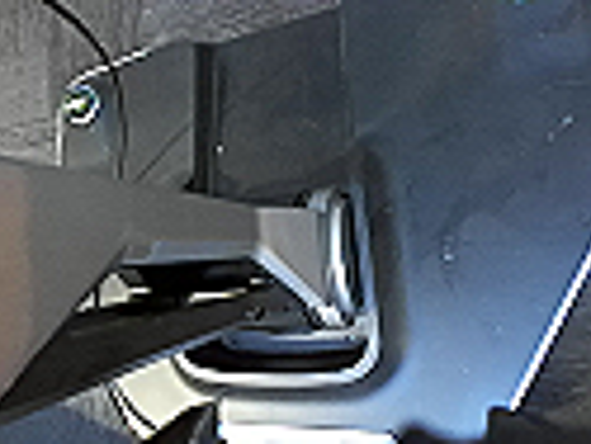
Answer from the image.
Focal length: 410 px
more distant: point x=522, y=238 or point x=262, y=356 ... point x=262, y=356
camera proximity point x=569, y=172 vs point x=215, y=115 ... point x=569, y=172
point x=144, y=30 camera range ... 897 mm
